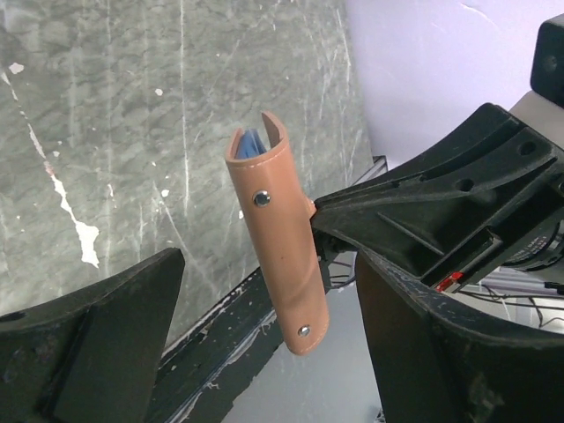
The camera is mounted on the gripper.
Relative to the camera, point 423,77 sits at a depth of 67.6 cm.
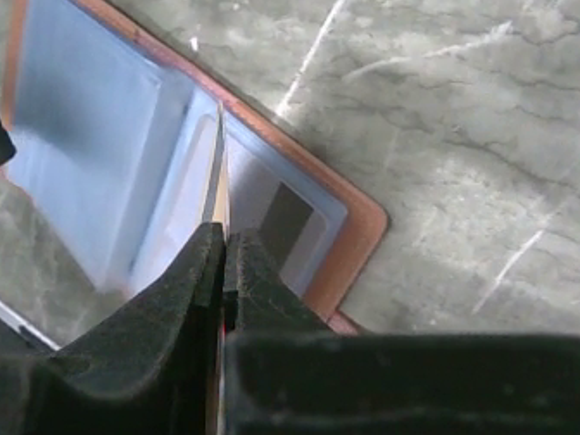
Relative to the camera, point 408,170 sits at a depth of 18.2 cm.
